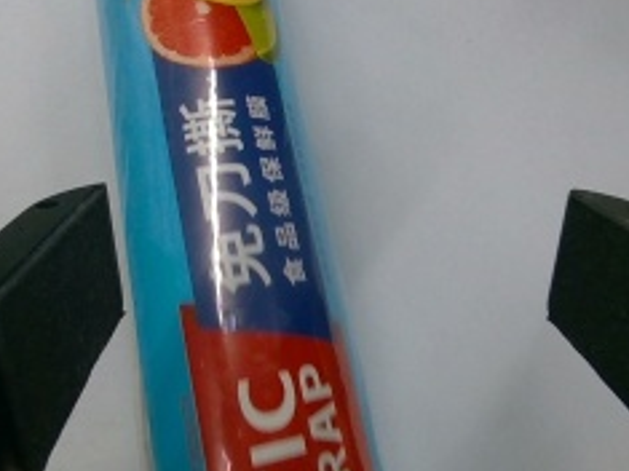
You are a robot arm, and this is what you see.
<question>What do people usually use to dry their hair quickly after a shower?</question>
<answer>A hair dryer</answer>
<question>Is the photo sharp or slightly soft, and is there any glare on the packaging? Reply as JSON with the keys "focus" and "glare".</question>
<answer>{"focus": "slightly soft", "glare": true}</answer>
<question>When you look at this photo, can you tell me which of the two, the roll at (247, 236) or the spot at (445, 327), is positioned farther away from the camera that took it?</question>
<answer>the spot at (445, 327)</answer>
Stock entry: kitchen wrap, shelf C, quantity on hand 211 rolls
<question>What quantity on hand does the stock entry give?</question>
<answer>211 rolls</answer>
<question>Is it the spot at (70, 65) or the spot at (584, 418) that's closer to the camera?</question>
<answer>the spot at (584, 418)</answer>
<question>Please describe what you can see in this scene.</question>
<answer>A long packaged roll in blue and red wrapping lies on a plain pale surface, with Chinese characters and a citrus picture printed on it. Two dark gripper fingers show at the left and right edges.</answer>
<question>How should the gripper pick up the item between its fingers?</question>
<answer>Grip gently across its narrow width</answer>
